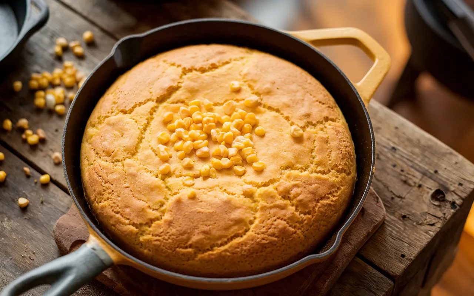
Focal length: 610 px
What depth does the camera see the wooden block @ 288,285 at, in inches? Round it.
Answer:
20 inches
Judging by the image, how wide do you think the cornbread crust is, in inches? Round it.
Answer:
9 inches
